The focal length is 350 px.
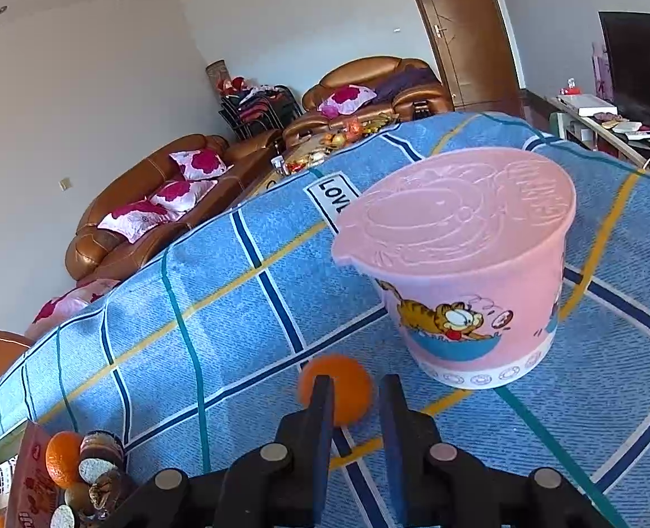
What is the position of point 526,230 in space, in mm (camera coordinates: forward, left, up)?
(100, -66, 12)

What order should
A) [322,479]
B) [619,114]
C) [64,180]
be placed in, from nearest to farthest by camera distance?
[322,479] < [619,114] < [64,180]

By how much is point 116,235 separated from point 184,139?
142.2cm

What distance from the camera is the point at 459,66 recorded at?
324.5 centimetres

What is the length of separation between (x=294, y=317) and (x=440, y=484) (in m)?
0.18

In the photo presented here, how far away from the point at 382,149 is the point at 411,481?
10.80 inches

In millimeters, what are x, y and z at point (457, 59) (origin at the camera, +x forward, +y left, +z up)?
(3204, -1429, 2358)

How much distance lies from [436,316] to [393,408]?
4.2 centimetres

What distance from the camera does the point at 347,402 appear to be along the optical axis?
150mm

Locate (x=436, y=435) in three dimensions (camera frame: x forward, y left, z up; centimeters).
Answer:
(8.2, -3.0, -4.7)

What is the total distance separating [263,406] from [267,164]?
2.99m

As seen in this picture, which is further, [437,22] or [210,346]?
[437,22]

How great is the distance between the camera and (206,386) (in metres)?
0.22

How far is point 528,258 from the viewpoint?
93 mm

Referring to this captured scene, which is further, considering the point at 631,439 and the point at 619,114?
the point at 619,114

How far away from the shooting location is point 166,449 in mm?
184

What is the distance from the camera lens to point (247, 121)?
11.529ft

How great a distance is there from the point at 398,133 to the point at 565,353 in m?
0.24

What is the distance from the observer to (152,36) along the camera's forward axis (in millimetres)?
2884

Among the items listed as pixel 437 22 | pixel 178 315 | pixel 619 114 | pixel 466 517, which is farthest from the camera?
pixel 437 22

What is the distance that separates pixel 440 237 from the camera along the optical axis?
0.383 feet

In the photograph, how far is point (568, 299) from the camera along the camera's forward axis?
15.3 centimetres

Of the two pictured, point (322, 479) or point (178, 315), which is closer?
point (322, 479)
